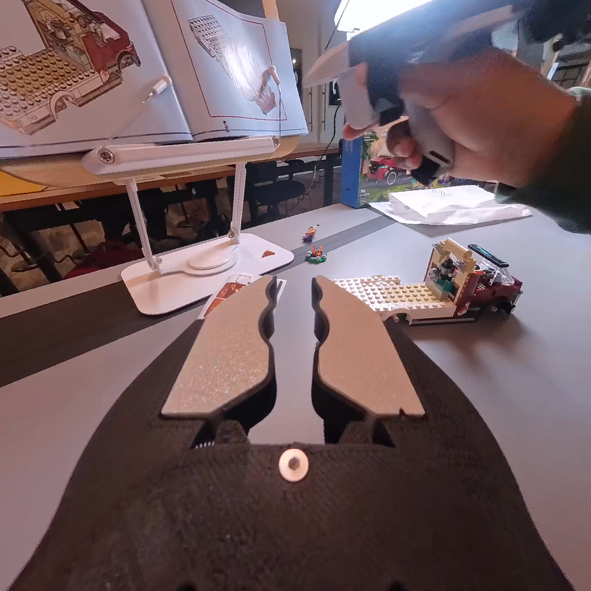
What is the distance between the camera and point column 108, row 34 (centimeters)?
Approx. 20.1 cm

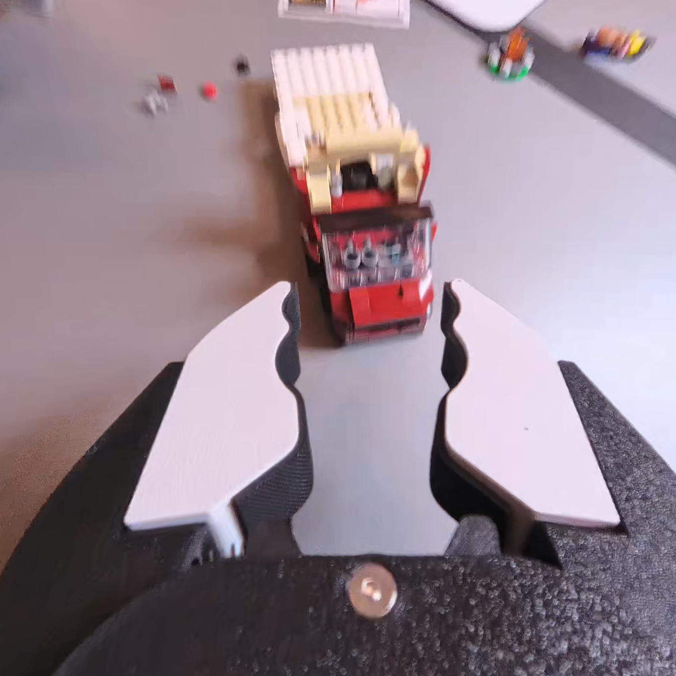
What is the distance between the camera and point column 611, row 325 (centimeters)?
Approx. 21.1 cm

